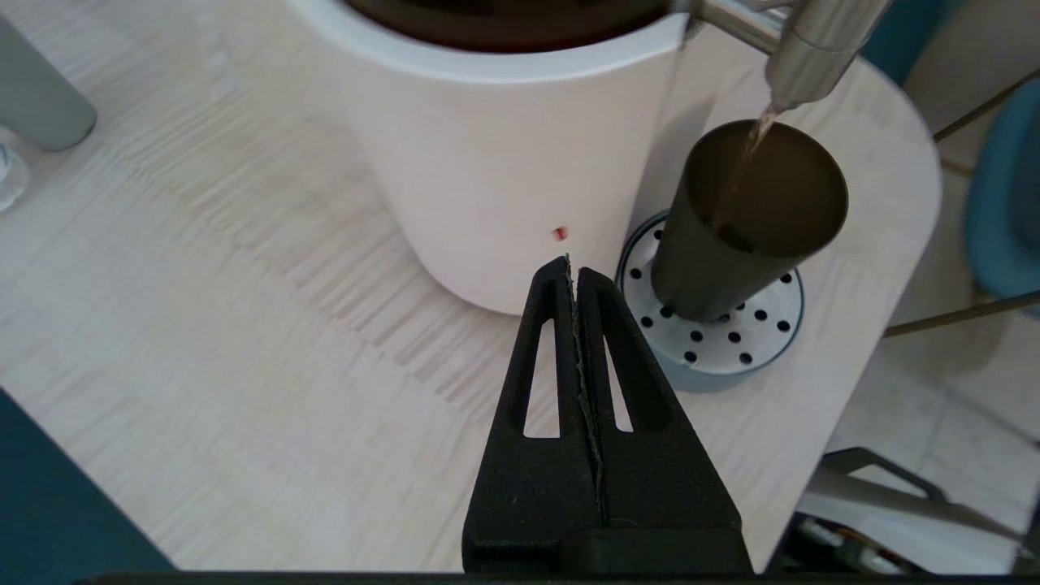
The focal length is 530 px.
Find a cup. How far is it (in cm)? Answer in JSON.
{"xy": [724, 258], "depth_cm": 24.4}
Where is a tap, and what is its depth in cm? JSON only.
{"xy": [810, 33], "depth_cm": 16.8}
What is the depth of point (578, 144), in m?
0.21
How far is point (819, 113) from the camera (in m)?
0.45
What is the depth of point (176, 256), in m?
0.43
